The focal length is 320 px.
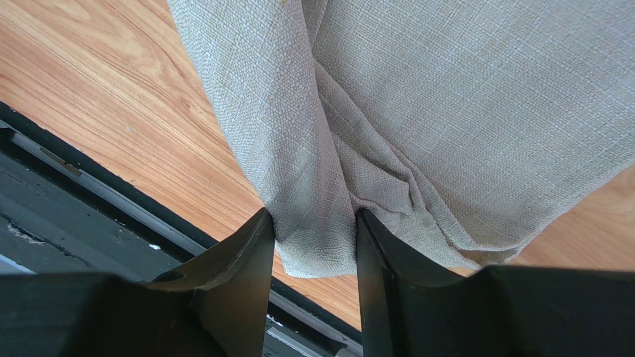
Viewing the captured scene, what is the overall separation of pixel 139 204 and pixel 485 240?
21.2 centimetres

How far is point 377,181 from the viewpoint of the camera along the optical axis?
14.4cm

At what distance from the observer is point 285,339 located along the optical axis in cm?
24.9

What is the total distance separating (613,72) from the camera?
109 millimetres

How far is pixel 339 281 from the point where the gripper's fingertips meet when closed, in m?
0.074

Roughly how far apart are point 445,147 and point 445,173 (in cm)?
1.3

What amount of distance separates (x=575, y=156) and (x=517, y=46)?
0.170ft

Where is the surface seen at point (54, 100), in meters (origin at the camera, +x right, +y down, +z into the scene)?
(-0.140, -0.042, 0.170)

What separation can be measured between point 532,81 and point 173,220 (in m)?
0.211

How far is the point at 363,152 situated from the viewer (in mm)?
143

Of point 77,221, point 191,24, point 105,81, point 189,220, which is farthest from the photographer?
point 77,221

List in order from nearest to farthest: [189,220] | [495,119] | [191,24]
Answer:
[191,24]
[495,119]
[189,220]

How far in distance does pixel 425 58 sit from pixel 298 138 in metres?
0.056

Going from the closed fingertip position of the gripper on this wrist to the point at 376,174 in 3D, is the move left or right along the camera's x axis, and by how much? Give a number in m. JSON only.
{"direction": "right", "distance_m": 0.029}

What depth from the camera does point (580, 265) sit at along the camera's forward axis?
0.518 ft

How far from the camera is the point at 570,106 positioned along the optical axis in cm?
11.8

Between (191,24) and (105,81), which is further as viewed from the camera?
(105,81)

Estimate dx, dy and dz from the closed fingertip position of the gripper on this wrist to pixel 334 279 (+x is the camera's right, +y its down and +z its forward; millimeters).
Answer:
(14, 47, 53)

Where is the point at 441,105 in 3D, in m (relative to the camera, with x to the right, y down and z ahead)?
(0.051, -0.029, 0.128)

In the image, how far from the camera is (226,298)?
0.064 meters

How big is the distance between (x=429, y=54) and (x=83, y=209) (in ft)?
0.760

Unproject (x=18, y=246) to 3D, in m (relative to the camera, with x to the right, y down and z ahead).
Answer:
(-0.232, 0.054, 0.249)

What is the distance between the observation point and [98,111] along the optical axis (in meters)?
0.168

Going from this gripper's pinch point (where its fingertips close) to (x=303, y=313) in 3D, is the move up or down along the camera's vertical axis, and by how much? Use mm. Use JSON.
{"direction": "down", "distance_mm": 84}

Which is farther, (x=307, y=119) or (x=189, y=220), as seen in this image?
(x=189, y=220)

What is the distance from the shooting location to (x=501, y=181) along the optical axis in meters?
0.138
